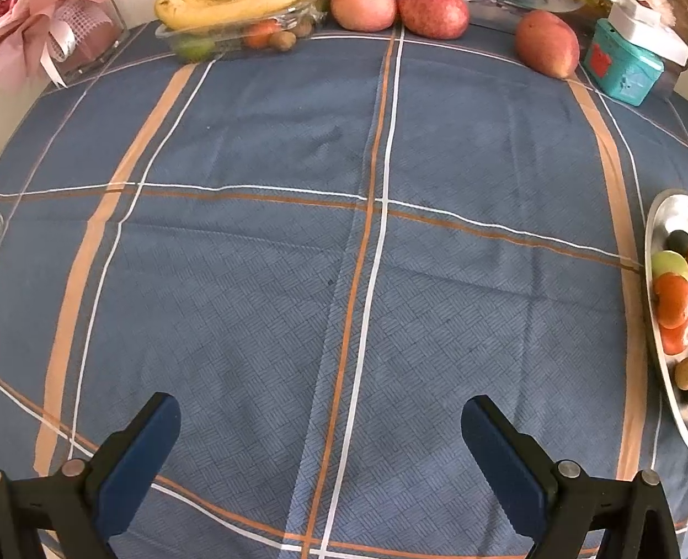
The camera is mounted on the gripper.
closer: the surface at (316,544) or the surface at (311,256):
The surface at (316,544).
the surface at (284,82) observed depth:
0.274 m.
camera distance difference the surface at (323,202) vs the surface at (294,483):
0.064 m.
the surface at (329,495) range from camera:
0.156 m.
